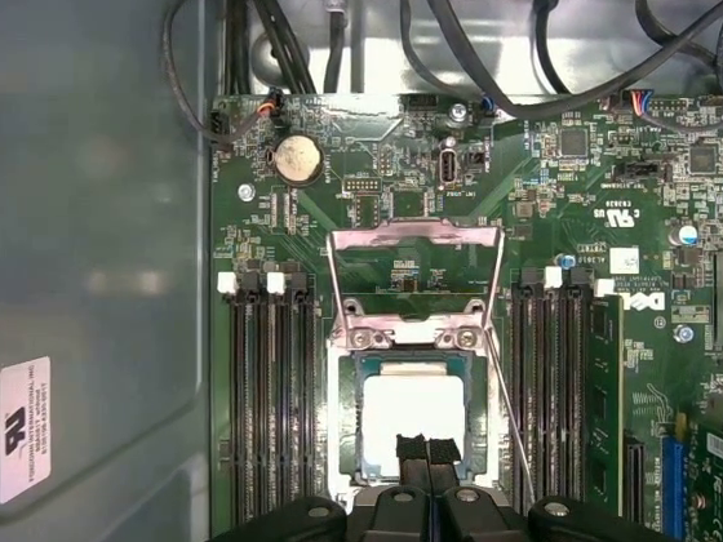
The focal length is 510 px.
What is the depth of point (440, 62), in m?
0.243
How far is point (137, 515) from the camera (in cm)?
17.1
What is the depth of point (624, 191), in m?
0.229
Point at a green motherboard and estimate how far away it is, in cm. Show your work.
Location: (612, 212)
Edges: (211, 313), (714, 317)
Size in the image = sqrt((714 - 211)^2 + (317 - 313)^2) = 503 px
Physical size: about 22.7 cm
Distance from the camera = focal length * physical size / size in the image = 510 * 22.7 / 503 = 23.0 cm
